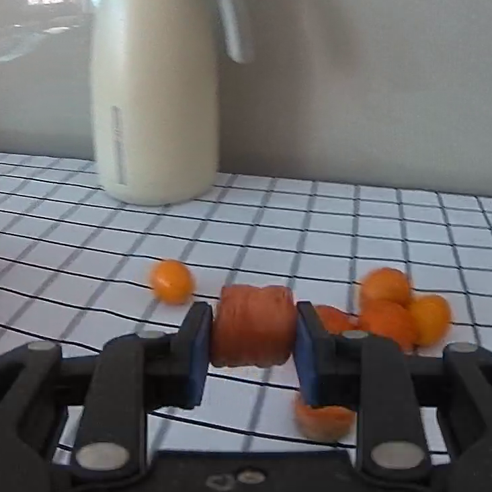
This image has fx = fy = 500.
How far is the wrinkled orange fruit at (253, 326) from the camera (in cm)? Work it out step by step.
Physical size ≈ 2.2 cm
Endpoints: (252, 366), (255, 286)
Size in the image = √((255 - 252)² + (366 - 286)²) = 80 px
Distance from the camera = focal length · physical size / size in the image = 500 · 2.2 / 80 = 13.8 cm
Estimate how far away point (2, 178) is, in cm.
56.9
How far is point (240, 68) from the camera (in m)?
0.58
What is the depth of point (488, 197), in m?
0.54
